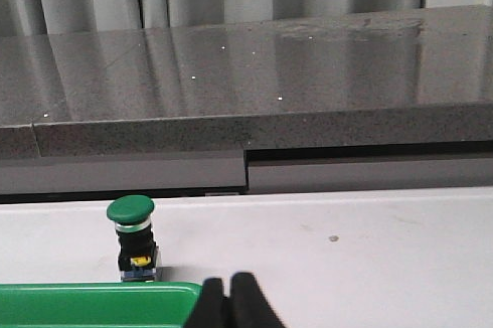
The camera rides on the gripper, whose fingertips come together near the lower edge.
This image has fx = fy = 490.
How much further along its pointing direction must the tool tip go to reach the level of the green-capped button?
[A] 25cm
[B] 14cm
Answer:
[A]
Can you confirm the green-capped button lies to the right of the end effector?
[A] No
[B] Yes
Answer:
[A]
